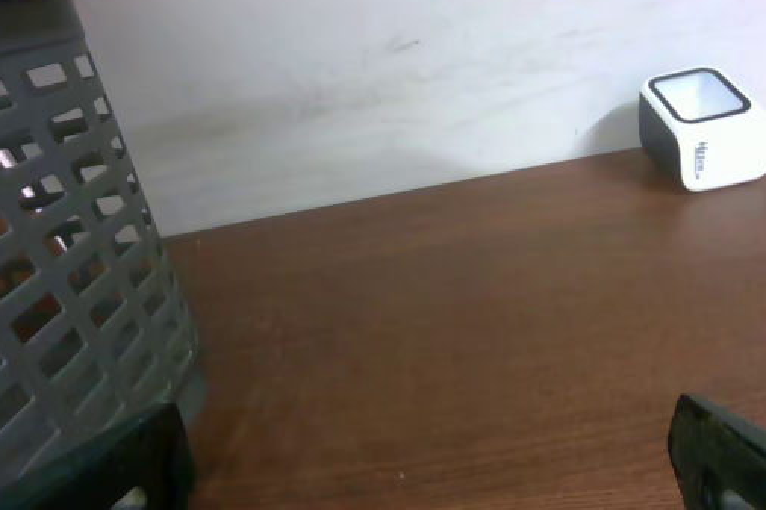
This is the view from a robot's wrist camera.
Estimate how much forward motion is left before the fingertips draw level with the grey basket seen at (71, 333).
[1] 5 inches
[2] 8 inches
[1]
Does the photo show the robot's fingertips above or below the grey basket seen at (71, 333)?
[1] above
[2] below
[2]
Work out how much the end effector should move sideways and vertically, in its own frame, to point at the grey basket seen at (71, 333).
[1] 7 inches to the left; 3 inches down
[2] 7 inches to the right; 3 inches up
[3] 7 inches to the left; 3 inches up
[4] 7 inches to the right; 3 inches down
[1]
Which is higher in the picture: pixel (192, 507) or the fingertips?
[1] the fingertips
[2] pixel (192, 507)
[1]
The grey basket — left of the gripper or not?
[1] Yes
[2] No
[1]
